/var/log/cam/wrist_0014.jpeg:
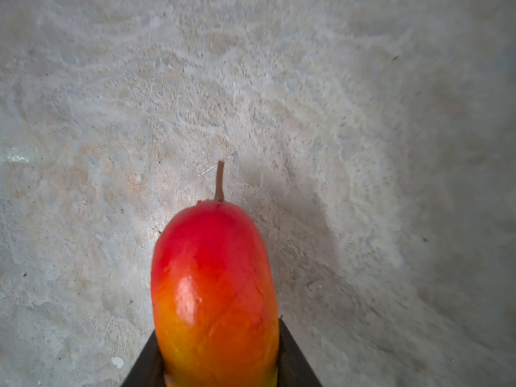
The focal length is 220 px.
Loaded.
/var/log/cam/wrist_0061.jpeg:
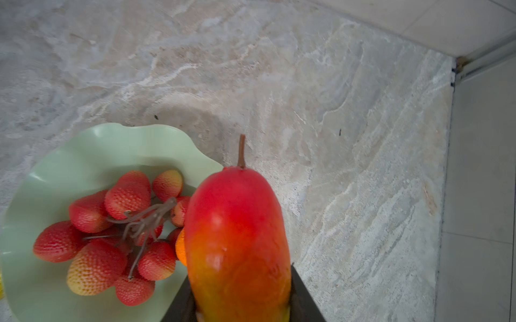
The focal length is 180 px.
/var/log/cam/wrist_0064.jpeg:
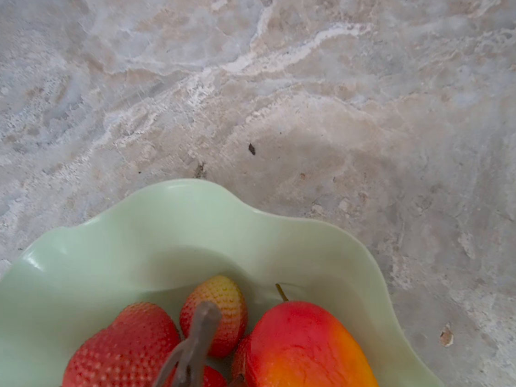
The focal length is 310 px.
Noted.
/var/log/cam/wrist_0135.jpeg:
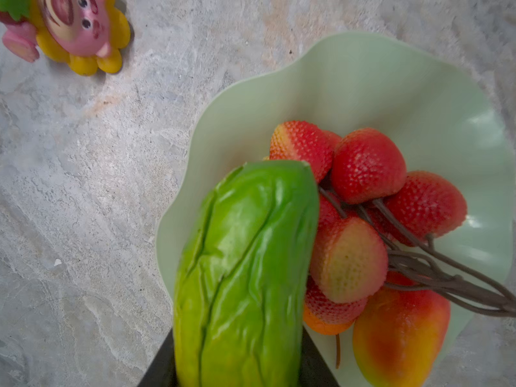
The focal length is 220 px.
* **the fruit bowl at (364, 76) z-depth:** 137 mm
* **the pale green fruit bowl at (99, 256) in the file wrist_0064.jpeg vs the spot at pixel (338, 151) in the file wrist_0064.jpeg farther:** the spot at pixel (338, 151) in the file wrist_0064.jpeg
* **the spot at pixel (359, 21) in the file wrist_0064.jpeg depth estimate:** 202 mm
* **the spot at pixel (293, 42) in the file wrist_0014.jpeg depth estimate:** 134 mm
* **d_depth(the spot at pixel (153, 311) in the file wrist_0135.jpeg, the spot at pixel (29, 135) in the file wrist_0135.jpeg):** 35 mm
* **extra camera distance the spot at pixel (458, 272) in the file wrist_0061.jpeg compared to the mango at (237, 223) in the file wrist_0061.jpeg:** 259 mm
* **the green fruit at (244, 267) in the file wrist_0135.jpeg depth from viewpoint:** 56 mm
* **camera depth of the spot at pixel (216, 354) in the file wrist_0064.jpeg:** 143 mm
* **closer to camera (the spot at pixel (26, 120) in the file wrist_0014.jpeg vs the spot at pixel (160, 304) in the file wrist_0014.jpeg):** the spot at pixel (160, 304) in the file wrist_0014.jpeg
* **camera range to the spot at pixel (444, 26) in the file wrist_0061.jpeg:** 324 mm
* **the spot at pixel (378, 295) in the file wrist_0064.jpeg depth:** 115 mm
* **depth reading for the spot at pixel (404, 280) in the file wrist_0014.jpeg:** 123 mm
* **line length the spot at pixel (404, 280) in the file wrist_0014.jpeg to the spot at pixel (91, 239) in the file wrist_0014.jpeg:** 189 mm
